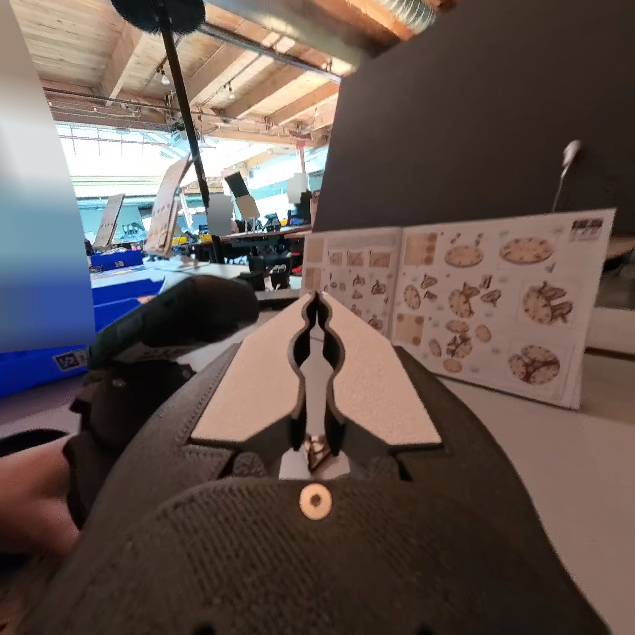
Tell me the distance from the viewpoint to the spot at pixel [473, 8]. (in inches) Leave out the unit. 12.2
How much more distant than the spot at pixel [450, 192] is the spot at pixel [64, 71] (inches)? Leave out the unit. 143.3
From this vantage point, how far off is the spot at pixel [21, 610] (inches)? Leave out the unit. 5.9
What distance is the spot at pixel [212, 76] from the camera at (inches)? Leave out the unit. 170.3
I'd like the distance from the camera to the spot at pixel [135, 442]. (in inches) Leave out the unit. 2.5
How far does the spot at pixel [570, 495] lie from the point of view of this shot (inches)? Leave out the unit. 6.8
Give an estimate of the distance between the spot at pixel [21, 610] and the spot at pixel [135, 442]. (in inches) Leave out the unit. 8.0
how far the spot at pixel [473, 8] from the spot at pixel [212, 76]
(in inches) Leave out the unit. 223.7
